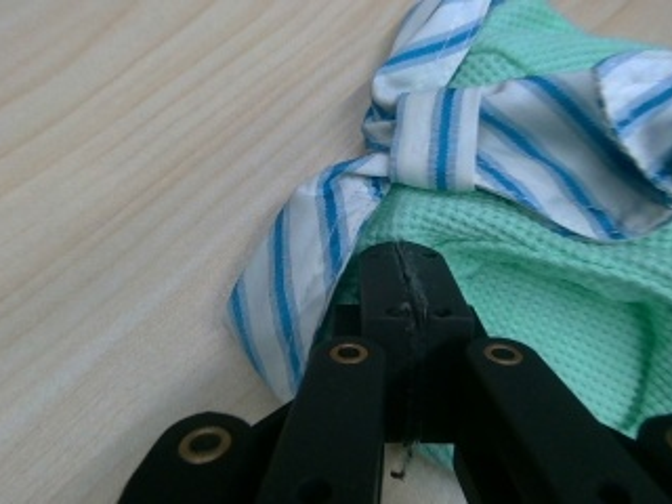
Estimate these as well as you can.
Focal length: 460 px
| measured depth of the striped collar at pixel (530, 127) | 4.2 inches. |
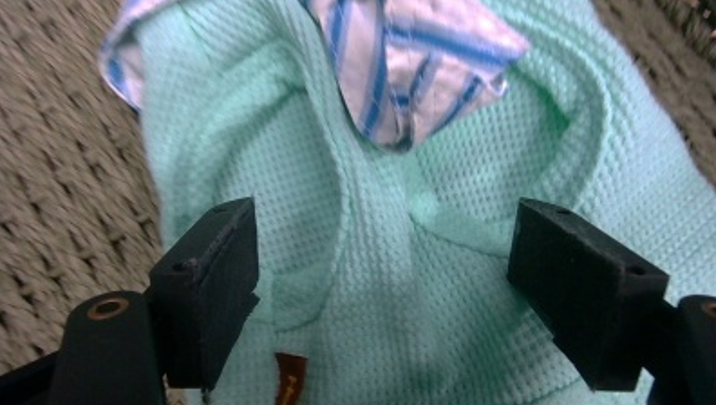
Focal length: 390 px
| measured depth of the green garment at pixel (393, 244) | 3.6 inches. |
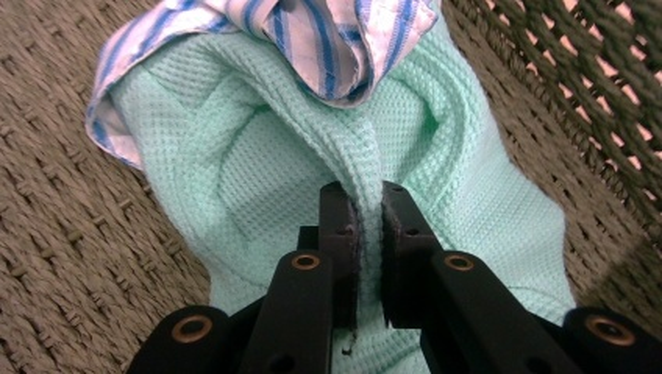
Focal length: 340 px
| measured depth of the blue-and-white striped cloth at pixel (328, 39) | 3.5 inches. |
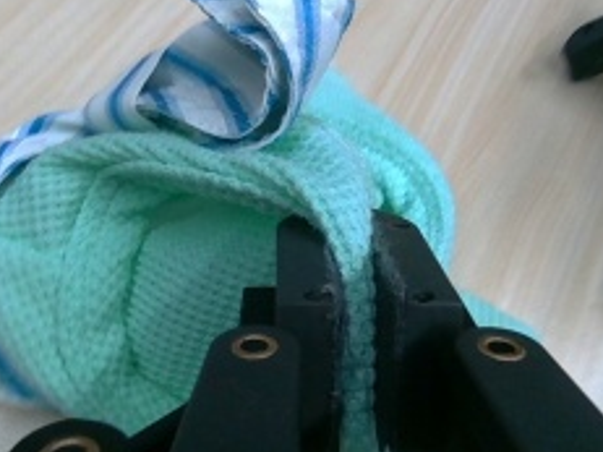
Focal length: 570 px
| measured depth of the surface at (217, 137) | 4.2 inches. |
